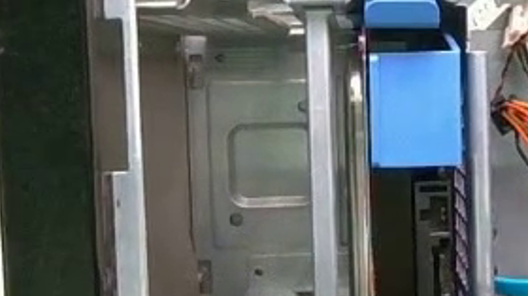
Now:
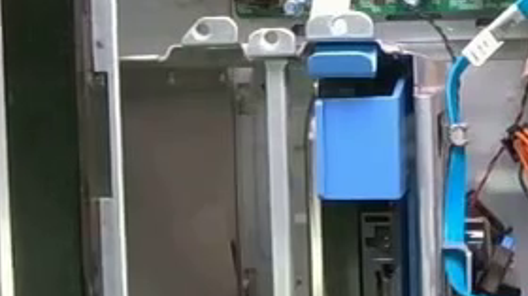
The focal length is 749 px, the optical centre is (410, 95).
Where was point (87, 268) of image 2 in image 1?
[100, 257]
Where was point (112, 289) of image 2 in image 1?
[128, 281]
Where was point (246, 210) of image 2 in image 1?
[199, 195]
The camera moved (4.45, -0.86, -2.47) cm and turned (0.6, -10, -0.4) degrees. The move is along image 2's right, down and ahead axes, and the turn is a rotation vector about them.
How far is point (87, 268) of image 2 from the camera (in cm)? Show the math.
Same point in image 1: (100, 257)
Lens distortion: small
Without the rotation = (100, 257) rotated by (-0.6, 10, 0.4) degrees = (243, 255)
Parallax in x = 243 - 87 = 156 px
Pixels from centre = 243 - 410 = -167 px
Depth = (focal length · move right - pixels from centre · move ahead) / parallax = (749 · 4.45 - (-167) · (-2.47)) / 156 = (3333.05 - 412.49) / 156 = 2920.56 / 156 = 18.7 cm
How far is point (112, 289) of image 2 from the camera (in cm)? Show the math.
Same point in image 1: (128, 281)
Lens distortion: small
Without the rotation = (128, 281) rotated by (-0.6, 10, 0.4) degrees = (268, 279)
Parallax in x = 268 - 112 = 156 px
Pixels from centre = 268 - 410 = -142 px
Depth = (focal length · move right - pixels from centre · move ahead) / parallax = (749 · 4.45 - (-142) · (-2.47)) / 156 = (3333.05 - 350.74) / 156 = 2982.31 / 156 = 19.1 cm
